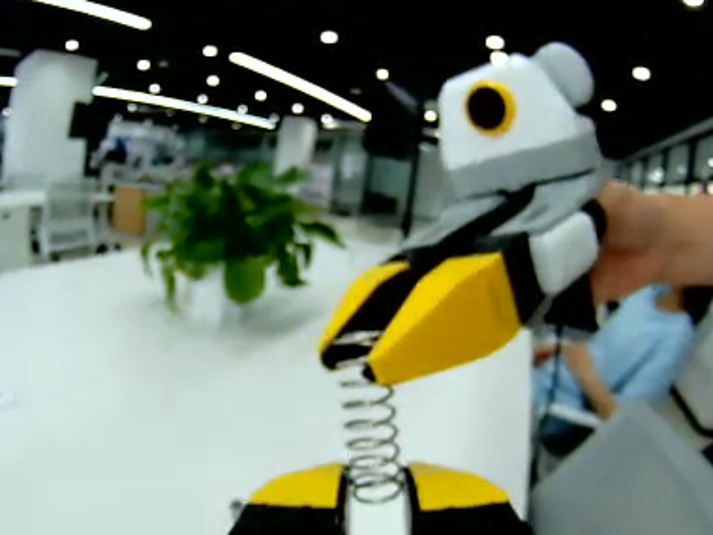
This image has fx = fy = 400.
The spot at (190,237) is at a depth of 0.623 m.
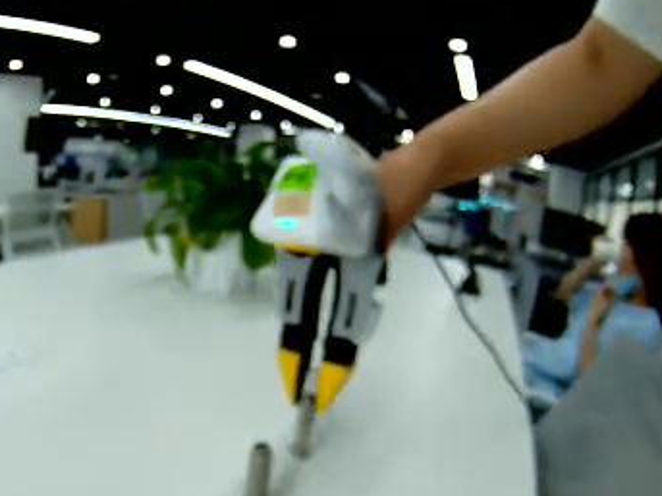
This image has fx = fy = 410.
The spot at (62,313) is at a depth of 0.543 m.
